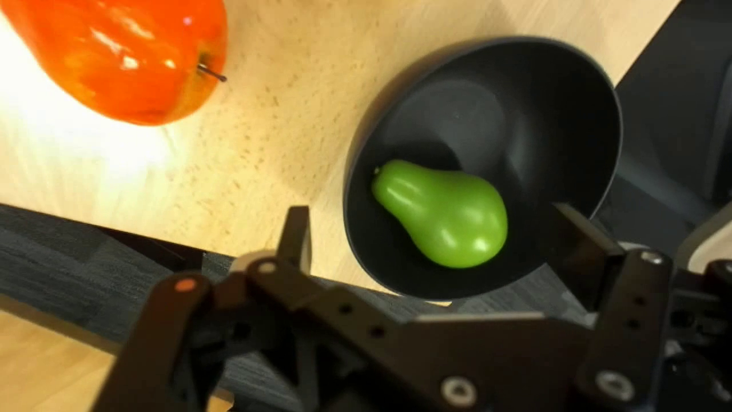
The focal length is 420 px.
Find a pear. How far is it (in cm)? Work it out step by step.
Location: (449, 220)
Edge pixels: (381, 205), (508, 229)
Apparent span = sqrt((508 - 381)^2 + (229 - 205)^2) = 129 px
True span ≈ 8.3 cm
Distance from the camera = focal length * true span / apparent span = 420 * 8.3 / 129 = 27.0 cm
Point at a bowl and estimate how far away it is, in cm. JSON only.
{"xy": [543, 97], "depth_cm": 26.8}
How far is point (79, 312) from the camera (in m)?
1.345
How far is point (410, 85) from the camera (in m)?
0.199
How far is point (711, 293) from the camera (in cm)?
10.9
